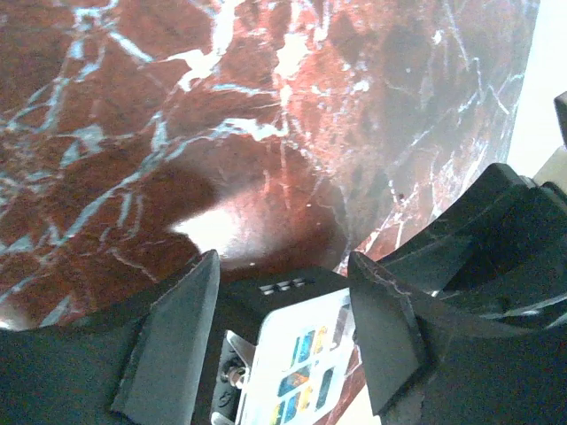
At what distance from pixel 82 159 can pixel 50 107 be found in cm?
1.7

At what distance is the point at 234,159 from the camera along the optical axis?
5.93 inches

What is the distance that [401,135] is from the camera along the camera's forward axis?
0.263m

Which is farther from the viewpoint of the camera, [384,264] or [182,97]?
[384,264]

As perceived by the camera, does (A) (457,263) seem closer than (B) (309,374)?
No

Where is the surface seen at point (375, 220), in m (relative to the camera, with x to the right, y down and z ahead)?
(0.070, 0.005, 0.268)

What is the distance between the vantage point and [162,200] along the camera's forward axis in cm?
13.0

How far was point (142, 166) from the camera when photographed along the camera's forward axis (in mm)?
121

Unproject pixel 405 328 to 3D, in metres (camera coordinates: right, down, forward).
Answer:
(0.029, 0.028, 0.083)

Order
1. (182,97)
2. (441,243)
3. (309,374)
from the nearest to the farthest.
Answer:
(182,97) < (309,374) < (441,243)

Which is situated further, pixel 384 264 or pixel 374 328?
pixel 384 264

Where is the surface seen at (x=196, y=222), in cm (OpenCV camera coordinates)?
(-3.7, 0.4, 14.4)

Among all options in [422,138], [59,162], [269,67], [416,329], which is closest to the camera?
[416,329]

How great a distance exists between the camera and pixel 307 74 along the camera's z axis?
17.0 centimetres

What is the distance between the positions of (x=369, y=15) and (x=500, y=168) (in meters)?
0.113

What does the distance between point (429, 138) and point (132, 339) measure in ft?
0.982

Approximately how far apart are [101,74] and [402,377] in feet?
0.393

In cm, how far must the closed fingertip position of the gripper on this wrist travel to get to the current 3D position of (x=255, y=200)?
3.0

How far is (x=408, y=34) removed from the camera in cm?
23.2

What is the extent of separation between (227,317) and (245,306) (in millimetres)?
12

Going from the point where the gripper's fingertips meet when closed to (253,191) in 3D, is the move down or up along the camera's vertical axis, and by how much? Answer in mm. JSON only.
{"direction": "up", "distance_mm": 28}

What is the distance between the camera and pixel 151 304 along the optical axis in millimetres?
88

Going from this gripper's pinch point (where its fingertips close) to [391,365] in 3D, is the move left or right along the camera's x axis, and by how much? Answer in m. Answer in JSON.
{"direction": "right", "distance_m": 0.036}

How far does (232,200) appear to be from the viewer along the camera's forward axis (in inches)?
6.14

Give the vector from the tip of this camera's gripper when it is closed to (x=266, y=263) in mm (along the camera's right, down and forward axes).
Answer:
(-3, 9, 35)

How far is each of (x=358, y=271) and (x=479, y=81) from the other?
33.6 cm

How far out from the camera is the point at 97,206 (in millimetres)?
113
